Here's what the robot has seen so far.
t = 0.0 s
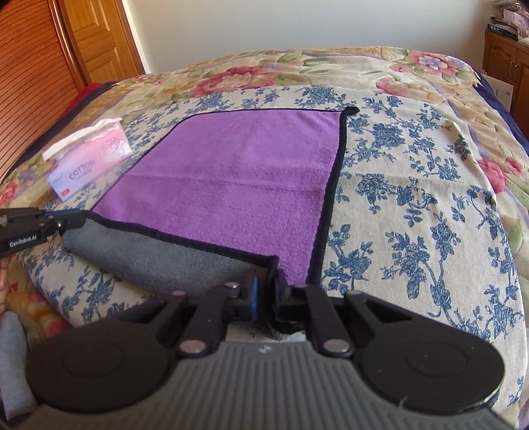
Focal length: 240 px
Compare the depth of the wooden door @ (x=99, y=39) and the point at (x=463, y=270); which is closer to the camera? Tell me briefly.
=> The closer one is the point at (x=463, y=270).
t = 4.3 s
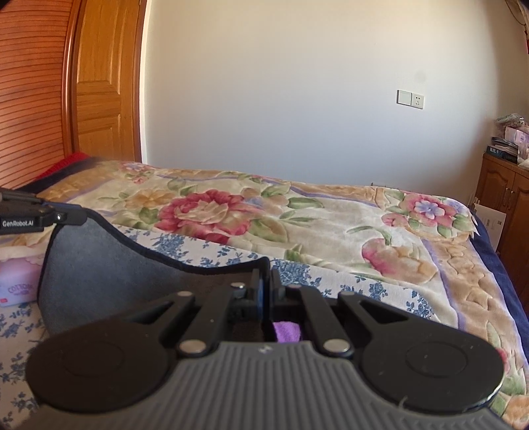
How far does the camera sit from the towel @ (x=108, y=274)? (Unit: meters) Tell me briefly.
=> 0.197 m, roughly.
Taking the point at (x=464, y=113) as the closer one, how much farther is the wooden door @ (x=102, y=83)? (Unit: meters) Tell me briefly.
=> By about 0.194 m.
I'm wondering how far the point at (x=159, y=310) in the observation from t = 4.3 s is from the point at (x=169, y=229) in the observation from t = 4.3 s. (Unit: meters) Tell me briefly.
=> Straight line: 0.480 m.
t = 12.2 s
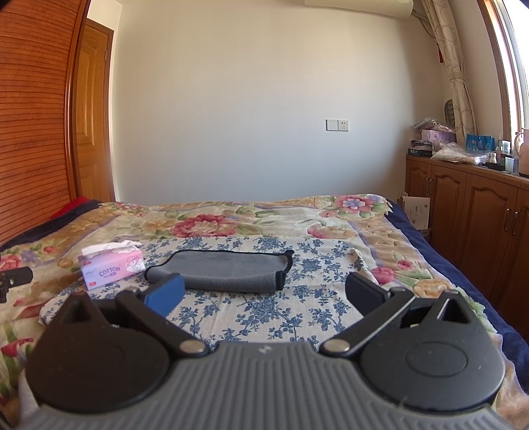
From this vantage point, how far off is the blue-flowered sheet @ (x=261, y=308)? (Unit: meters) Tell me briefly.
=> The blue-flowered sheet @ (x=261, y=308) sits about 0.395 m away.
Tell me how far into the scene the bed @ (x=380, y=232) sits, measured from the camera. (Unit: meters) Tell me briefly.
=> 0.756 m from the camera.
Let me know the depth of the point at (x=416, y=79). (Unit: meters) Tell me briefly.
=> Roughly 1.476 m.
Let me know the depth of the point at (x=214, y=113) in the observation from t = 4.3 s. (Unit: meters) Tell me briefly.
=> The depth is 1.524 m.
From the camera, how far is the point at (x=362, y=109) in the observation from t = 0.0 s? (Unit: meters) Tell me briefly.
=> About 0.341 m from the camera.
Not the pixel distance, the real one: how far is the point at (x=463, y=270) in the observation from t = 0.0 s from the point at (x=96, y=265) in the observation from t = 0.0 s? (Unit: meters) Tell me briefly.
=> 0.332 m
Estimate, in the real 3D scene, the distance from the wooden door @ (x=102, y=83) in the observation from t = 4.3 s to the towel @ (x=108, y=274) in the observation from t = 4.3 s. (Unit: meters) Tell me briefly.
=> approx 1.706 m
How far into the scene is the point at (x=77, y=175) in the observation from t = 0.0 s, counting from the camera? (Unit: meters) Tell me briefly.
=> Somewhere near 0.302 m.
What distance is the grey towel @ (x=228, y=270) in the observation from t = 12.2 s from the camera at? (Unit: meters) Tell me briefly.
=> About 0.515 m.
